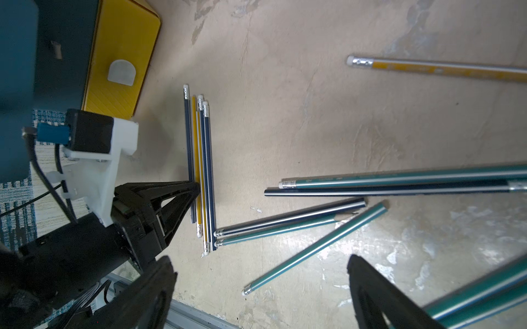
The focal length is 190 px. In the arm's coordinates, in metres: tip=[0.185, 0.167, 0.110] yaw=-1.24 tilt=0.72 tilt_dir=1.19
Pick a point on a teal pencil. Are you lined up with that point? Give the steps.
Teal pencil: at (313, 247)
Where the gripper would land if it went straight down: (317, 219)
Error right in the image ≈ -0.005 m
Error up in the image ≈ -0.027 m
Image right, in the arm's axes = (cos(yaw), sin(yaw)) = (cos(-1.24), sin(-1.24)) = (0.325, -0.946)
Image up, in the arm's axes = (-sin(yaw), cos(yaw)) = (0.946, 0.325)
Move = error right × image right + error up × image up = -0.005 × (0.325, -0.946) + (-0.027) × (0.946, 0.325) = (-0.027, -0.004) m
Target = tip + move = (0.185, 0.167) + (-0.027, -0.004) = (0.158, 0.163) m
Length of the move = √((-0.027)² + (-0.004)²) = 0.027 m
Lined up (within 0.02 m)? 0.027 ≥ 0.02, so no
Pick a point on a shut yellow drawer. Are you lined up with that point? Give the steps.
Shut yellow drawer: at (119, 56)
Where the gripper would land if it went straight down: (317, 219)
Error right in the image ≈ -0.286 m
Error up in the image ≈ 0.198 m
Image right, in the arm's axes = (cos(yaw), sin(yaw)) = (cos(-1.24), sin(-1.24)) = (0.325, -0.946)
Image up, in the arm's axes = (-sin(yaw), cos(yaw)) = (0.946, 0.325)
Move = error right × image right + error up × image up = -0.286 × (0.325, -0.946) + 0.198 × (0.946, 0.325) = (0.094, 0.335) m
Target = tip + move = (0.185, 0.167) + (0.094, 0.335) = (0.279, 0.502) m
Length of the move = √(0.094² + 0.335²) = 0.348 m
Lined up (within 0.02 m)? 0.348 ≥ 0.02, so no
